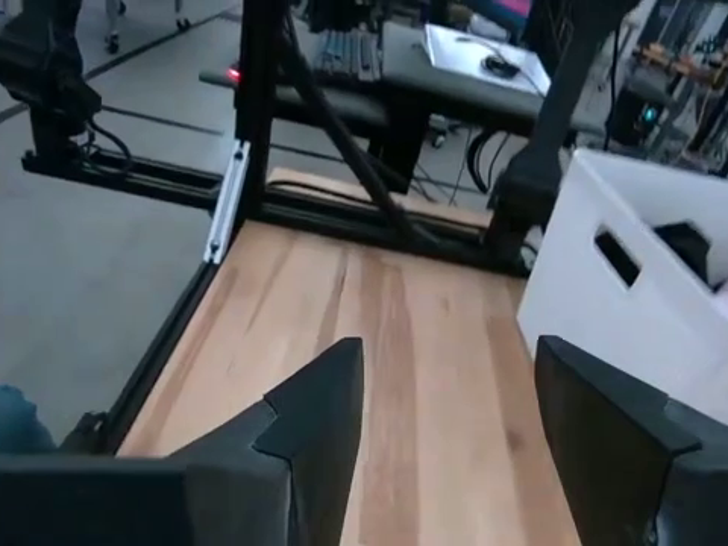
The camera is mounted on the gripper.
Which has the larger depth value, the point at column 284, row 279 or the point at column 176, row 219?
Answer:
The point at column 176, row 219.
How far does the camera sit from the point at column 455, row 387? Roughly is fine.
Answer:
20 inches.
The point at column 258, row 138 is it farther from camera than the point at column 172, row 235?
Answer:
No.
Range to the point at column 674, row 246? Roughly is fine.
Answer:
20 inches.
What is the depth value of the point at column 32, row 358? Roughly is fine.
Answer:
58 inches.
What is the Euclidean distance between the point at column 455, row 387 and the point at column 32, row 358? Roughly is fine.
Answer:
56 inches.
